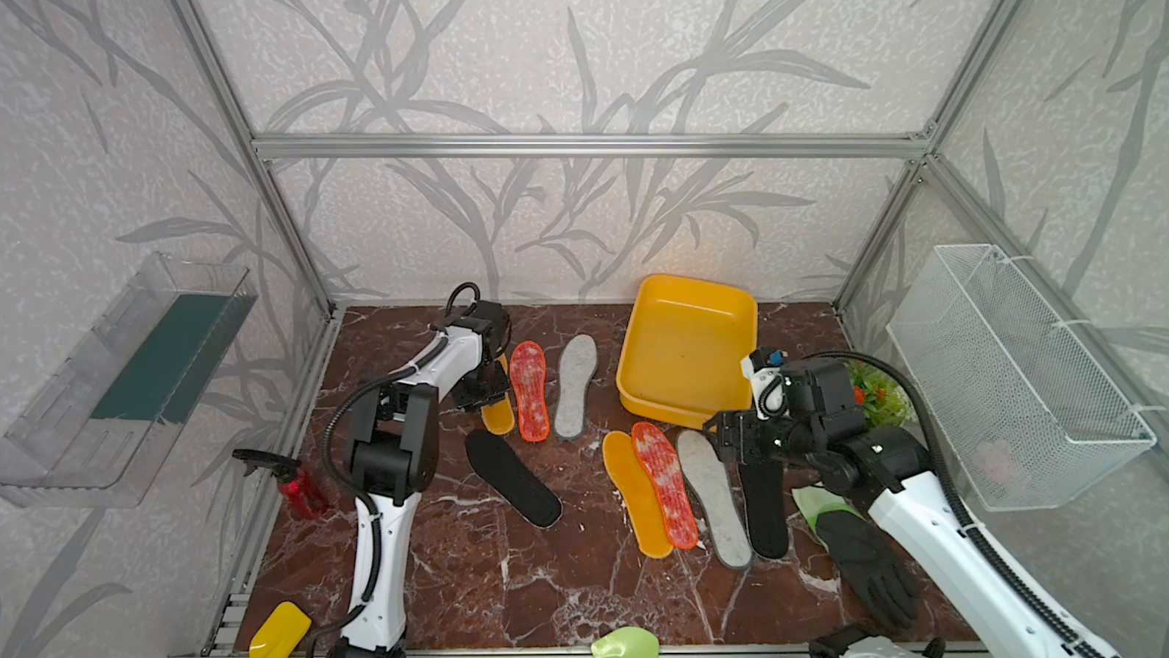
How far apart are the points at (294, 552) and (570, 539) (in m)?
0.447
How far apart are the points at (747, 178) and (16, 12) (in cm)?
103.4
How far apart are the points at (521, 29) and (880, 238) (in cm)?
80.0
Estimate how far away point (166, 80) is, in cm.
78.7
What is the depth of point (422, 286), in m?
1.244
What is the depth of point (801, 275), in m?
1.221
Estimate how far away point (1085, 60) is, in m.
0.701
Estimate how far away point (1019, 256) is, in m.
0.782
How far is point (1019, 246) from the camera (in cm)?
79.7
